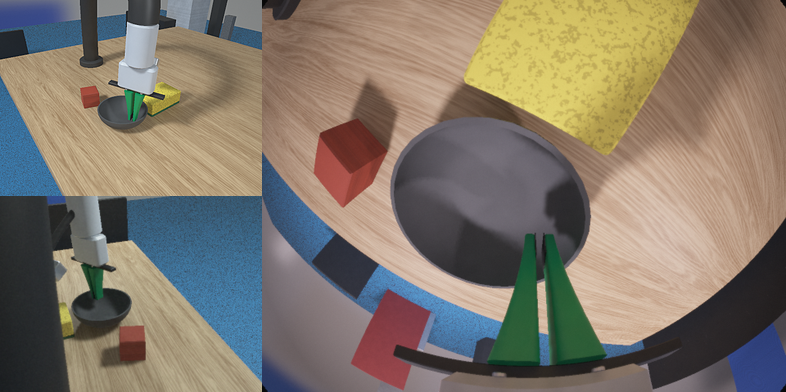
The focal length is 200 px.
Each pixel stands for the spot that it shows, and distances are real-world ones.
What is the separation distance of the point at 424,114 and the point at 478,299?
21.5 cm

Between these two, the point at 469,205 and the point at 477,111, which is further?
the point at 469,205

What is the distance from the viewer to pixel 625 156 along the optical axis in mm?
120

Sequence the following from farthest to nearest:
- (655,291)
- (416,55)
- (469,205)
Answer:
(655,291)
(469,205)
(416,55)

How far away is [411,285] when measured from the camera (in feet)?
5.567

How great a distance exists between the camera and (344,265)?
1278 millimetres

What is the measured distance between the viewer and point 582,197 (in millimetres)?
95

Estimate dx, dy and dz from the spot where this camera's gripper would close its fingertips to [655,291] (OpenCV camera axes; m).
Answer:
(0.160, 0.093, 0.075)

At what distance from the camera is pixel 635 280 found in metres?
0.187

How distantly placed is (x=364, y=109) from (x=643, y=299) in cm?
36.5

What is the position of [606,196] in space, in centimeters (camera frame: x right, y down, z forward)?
(5.9, 0.0, 13.7)

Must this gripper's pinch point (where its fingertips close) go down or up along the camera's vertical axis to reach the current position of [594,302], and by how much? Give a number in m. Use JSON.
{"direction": "down", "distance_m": 0.101}

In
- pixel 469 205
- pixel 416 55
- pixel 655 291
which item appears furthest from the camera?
pixel 655 291

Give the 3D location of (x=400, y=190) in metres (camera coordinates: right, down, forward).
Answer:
(-0.077, -0.003, 0.109)

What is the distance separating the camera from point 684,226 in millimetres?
146

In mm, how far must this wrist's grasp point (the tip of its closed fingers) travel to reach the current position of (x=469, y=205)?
58

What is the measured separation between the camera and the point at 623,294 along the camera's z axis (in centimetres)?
20.0

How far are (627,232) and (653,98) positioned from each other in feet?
0.350

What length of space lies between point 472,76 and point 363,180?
0.118 m

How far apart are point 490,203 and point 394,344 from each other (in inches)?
96.38

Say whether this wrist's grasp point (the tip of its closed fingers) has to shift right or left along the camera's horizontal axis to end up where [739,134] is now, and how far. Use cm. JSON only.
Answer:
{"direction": "right", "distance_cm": 17.5}

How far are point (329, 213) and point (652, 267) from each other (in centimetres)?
40.1

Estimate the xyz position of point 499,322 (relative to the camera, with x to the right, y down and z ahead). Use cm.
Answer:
(-27.8, 141.6, 191.3)

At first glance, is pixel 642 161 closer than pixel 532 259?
No

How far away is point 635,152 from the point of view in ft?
0.386

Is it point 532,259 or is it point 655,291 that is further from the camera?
point 655,291

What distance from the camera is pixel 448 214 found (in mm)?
145
